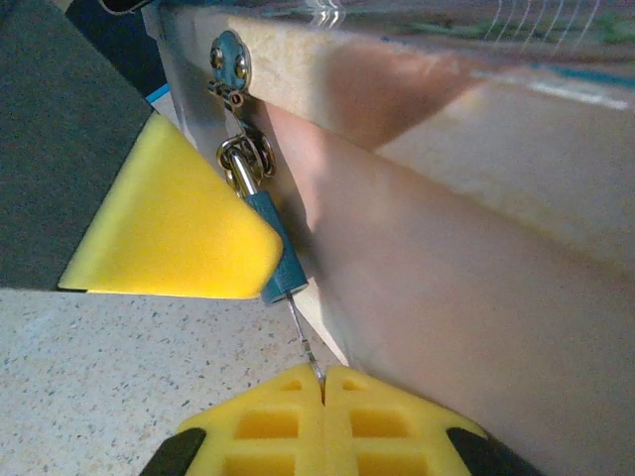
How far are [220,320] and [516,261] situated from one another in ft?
0.64

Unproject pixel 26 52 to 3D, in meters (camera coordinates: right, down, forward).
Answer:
(-0.042, -0.027, 0.055)

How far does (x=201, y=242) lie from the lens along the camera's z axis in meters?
0.08

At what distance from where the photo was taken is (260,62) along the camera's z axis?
0.269 ft

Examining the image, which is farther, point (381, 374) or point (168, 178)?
point (381, 374)

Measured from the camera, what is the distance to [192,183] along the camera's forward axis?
3.01 inches

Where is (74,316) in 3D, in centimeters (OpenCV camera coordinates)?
(-17.5, 5.4, 27.6)

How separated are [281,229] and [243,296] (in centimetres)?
2.1

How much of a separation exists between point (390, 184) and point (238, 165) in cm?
5.0

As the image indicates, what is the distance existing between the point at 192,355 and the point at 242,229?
15.1 cm

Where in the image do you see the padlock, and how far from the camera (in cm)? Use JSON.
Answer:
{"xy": [282, 266], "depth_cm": 9.9}

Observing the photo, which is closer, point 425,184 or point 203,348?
point 425,184

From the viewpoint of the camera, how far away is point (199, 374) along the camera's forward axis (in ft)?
0.66

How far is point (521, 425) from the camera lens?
60 millimetres

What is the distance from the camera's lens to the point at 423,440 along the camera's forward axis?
60 mm

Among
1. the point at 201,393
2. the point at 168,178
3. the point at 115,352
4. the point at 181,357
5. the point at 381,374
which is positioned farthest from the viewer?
the point at 115,352

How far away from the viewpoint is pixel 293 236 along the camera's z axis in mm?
107

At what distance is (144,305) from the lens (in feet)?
0.84

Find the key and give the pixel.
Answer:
(303,335)

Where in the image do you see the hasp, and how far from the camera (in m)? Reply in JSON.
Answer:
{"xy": [230, 61], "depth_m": 0.091}
